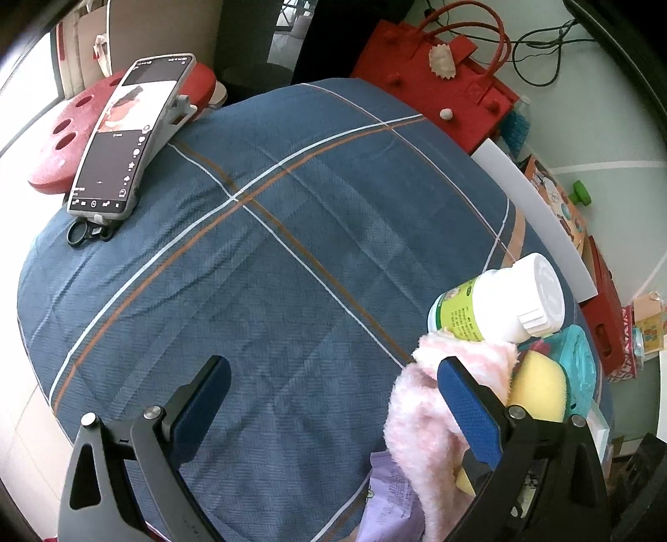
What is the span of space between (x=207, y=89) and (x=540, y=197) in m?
0.580

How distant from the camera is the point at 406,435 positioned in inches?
5.11

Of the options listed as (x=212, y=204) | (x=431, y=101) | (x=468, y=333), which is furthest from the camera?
(x=431, y=101)

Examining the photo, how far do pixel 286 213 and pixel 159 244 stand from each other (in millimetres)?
106

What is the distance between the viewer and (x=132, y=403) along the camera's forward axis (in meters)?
0.120

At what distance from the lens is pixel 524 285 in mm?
124

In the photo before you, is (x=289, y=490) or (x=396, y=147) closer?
(x=289, y=490)

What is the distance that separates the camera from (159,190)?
0.570ft

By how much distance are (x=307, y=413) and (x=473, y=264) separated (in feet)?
0.737

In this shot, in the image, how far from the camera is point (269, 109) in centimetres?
24.3

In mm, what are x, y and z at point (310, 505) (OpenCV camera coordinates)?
(-15, 156, 133)

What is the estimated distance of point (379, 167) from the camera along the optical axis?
0.252 m

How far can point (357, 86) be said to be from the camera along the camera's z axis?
0.330 metres

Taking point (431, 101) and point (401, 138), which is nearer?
point (401, 138)

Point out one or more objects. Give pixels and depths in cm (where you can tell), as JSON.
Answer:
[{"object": "red stool", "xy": [62, 137]}, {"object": "stand", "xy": [169, 125], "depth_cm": 18.8}, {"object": "purple packet", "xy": [392, 500], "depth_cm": 12.5}, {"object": "pink cloth", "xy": [421, 417], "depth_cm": 12.9}, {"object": "red bag", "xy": [437, 96], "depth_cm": 35.6}]

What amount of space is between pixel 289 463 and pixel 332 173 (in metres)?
0.245

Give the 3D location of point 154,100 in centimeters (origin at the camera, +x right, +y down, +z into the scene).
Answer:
(-16.4, -17.3, 14.6)

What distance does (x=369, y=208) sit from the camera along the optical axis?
0.229 metres
